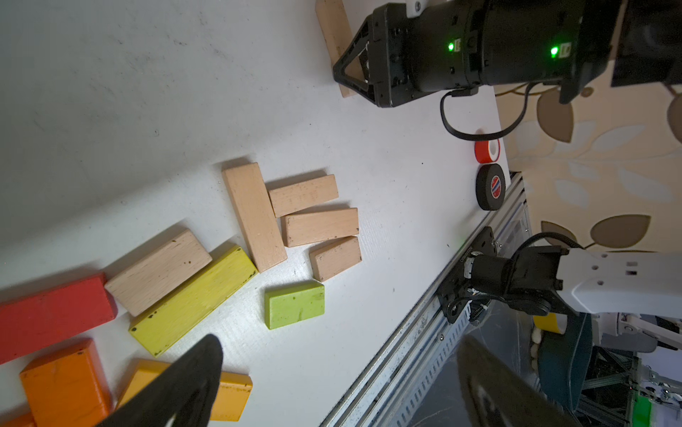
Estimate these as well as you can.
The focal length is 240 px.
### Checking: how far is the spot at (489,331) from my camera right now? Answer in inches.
approximately 19.4 in

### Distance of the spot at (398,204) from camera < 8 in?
no

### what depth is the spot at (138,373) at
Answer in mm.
approximately 168 mm

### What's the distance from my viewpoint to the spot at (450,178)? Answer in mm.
approximately 410 mm

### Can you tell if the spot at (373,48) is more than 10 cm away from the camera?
yes

